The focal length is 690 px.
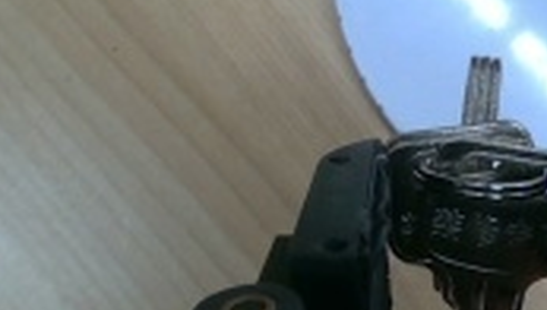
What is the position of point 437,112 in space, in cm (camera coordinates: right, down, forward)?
(5.0, -1.3, 20.6)

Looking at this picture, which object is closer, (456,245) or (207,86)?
(456,245)

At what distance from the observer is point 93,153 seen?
24.2cm

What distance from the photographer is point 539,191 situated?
0.260ft

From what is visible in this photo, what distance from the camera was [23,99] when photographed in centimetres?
24.8

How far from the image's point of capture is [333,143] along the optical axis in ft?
0.73

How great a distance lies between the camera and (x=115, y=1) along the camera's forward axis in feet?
0.79

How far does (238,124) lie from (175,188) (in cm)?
2.9

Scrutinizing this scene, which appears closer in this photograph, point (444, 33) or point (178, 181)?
point (444, 33)

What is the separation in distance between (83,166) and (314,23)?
89mm

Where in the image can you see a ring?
[488, 172]

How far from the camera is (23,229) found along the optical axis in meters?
0.25

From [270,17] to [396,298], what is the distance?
99 millimetres

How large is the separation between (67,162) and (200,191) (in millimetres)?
45

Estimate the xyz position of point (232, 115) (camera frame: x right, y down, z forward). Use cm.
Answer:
(-1.2, -1.3, 23.0)

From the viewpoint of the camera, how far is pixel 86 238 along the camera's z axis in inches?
9.53

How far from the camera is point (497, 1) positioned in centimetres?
20.4

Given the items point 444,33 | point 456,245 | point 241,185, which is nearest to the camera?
point 456,245
